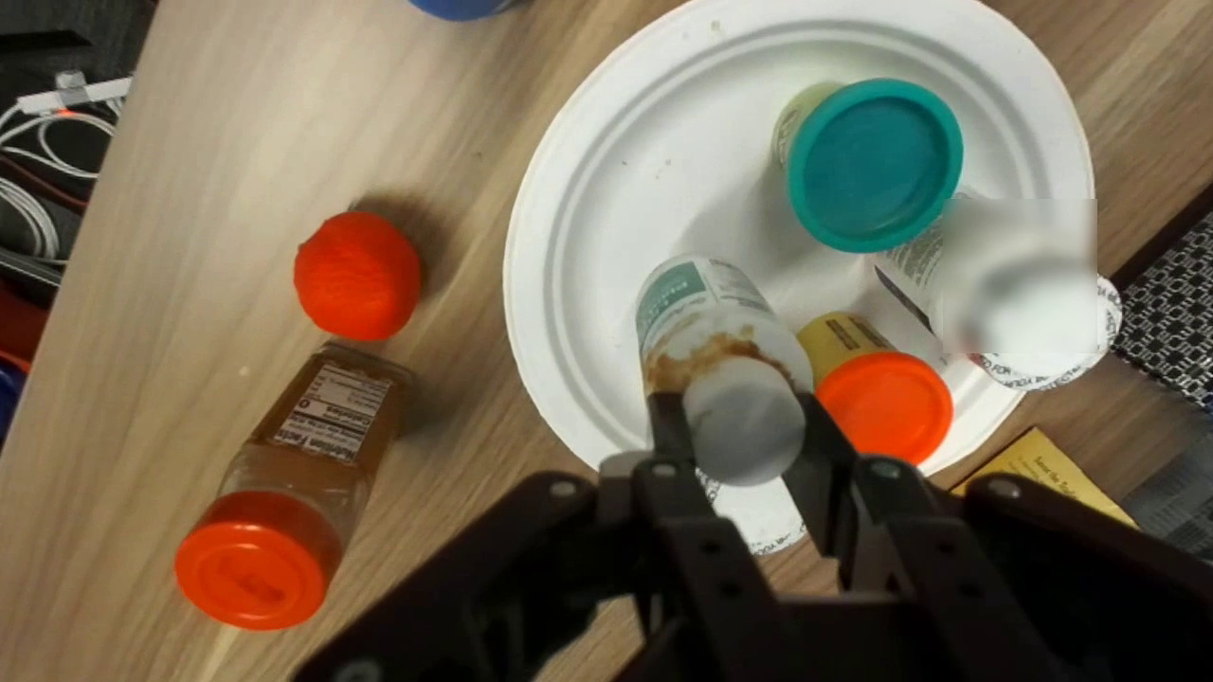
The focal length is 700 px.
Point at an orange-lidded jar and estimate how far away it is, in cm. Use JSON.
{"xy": [267, 541], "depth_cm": 19.8}
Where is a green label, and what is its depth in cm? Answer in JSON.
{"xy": [676, 285], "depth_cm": 19.7}
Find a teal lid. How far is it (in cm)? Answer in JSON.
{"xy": [878, 148], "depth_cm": 20.5}
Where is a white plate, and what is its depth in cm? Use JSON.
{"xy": [650, 183], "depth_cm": 26.1}
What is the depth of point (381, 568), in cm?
34.6
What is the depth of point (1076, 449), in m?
0.33
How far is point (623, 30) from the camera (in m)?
0.24
